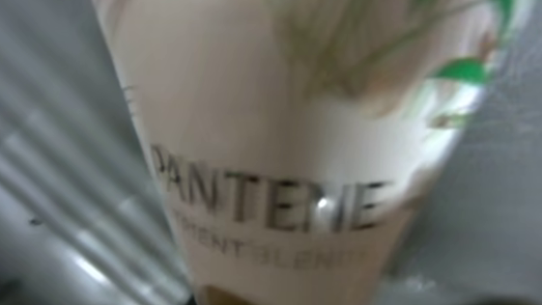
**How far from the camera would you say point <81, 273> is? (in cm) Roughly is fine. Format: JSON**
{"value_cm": 12}

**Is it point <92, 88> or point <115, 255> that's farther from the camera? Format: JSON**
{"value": "point <115, 255>"}

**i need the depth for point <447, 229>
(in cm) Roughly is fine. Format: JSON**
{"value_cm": 9}

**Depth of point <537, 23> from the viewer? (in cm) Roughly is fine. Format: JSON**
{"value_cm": 7}

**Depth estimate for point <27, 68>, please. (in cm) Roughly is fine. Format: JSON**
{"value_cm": 9}

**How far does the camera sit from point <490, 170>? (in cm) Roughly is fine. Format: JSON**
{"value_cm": 8}

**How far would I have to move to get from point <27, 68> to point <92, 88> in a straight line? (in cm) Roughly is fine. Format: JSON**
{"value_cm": 2}

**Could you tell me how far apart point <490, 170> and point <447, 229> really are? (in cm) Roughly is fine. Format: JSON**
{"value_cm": 2}

